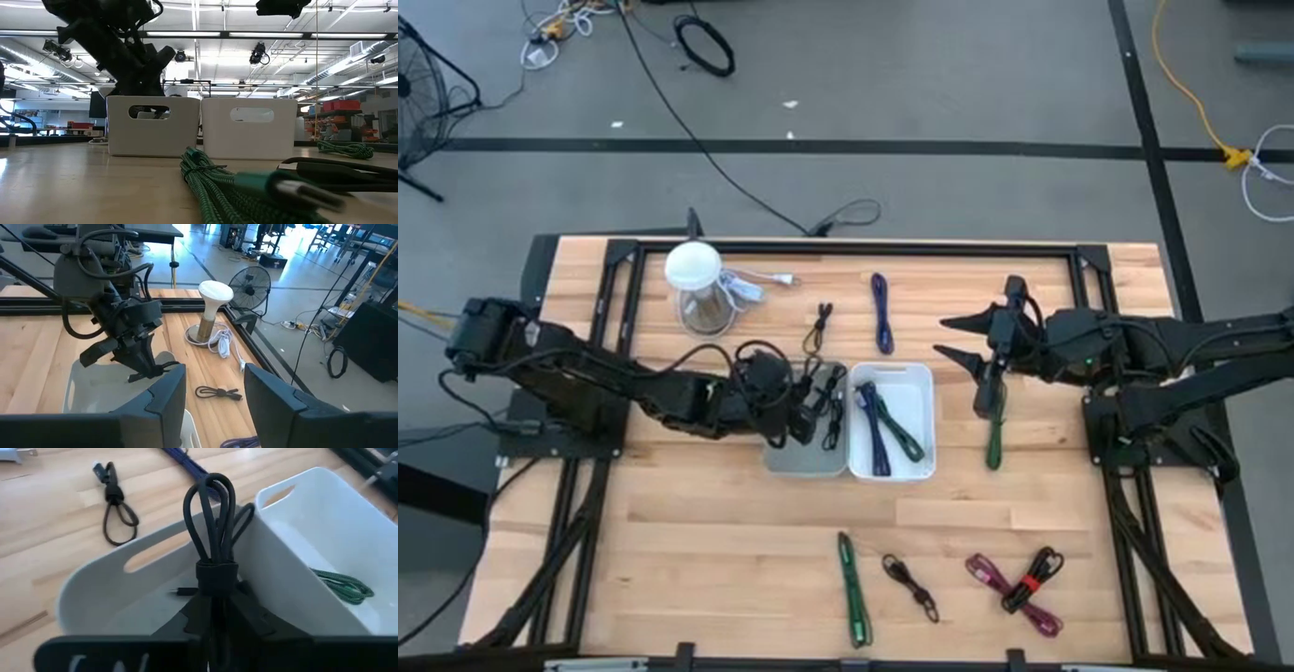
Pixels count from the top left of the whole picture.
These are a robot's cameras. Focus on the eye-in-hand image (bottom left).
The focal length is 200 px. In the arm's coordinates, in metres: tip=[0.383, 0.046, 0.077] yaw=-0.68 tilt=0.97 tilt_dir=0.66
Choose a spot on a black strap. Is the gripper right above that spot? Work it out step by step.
Black strap: at (217, 572)
Spot straight below the gripper: (219, 597)
Error right in the image ≈ -0.010 m
Error up in the image ≈ 0.002 m
Image right, in the arm's axes = (cos(yaw), sin(yaw)) = (cos(-0.68), sin(-0.68)) = (0.778, -0.629)
Image up, in the arm's axes = (-sin(yaw), cos(yaw)) = (0.629, 0.778)
Move = error right · image right + error up · image up = -0.010 · (0.778, -0.629) + 0.002 · (0.629, 0.778) = (-0.007, 0.008) m
Goal = tip + move = (0.383, 0.046) + (-0.007, 0.008) = (0.376, 0.054) m
Length of the move = √((-0.007)² + 0.008²) = 0.011 m
Lined up (within 0.02 m)? 0.011 < 0.02, so yes
